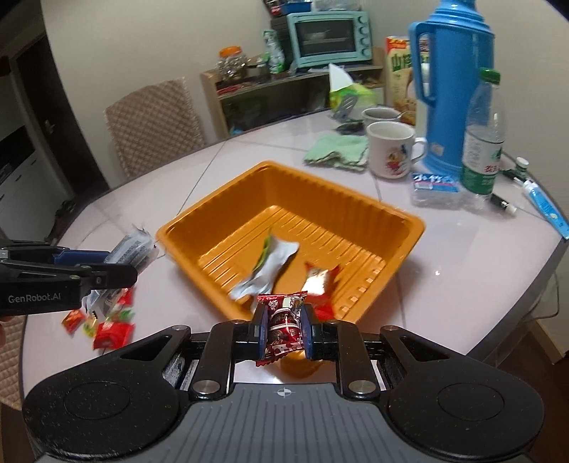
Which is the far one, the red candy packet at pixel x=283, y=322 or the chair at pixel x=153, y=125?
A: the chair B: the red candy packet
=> A: the chair
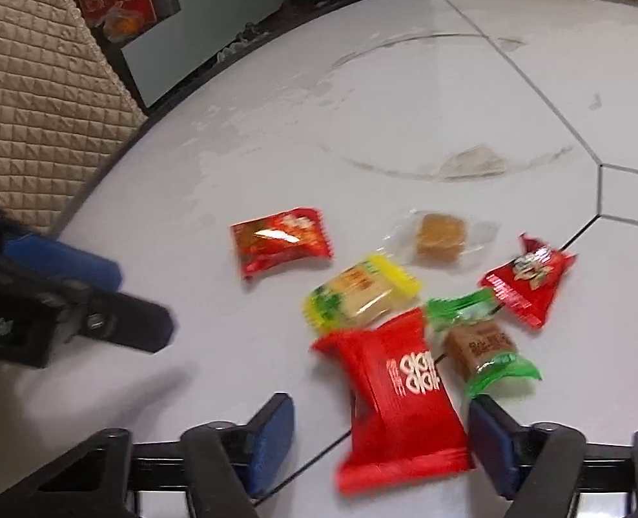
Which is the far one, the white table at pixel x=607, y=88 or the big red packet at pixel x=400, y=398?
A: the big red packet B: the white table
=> B: the white table
